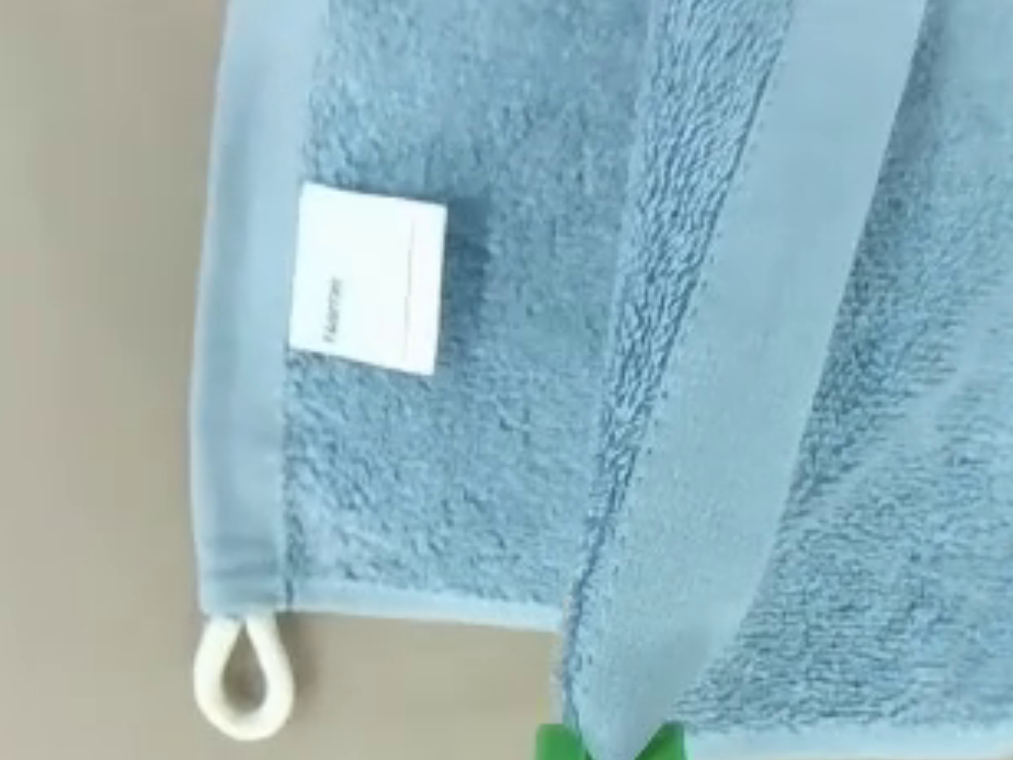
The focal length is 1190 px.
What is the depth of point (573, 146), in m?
0.214
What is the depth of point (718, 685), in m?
0.250
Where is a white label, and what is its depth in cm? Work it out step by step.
Location: (376, 278)
Edges: (361, 362), (375, 195)
Size in the image = sqrt((375 - 361)^2 + (362 - 195)^2) = 168 px
Real size: about 3.2 cm
Depth = focal length * real size / size in the image = 1190 * 3.2 / 168 = 22.7 cm
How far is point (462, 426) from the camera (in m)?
0.231
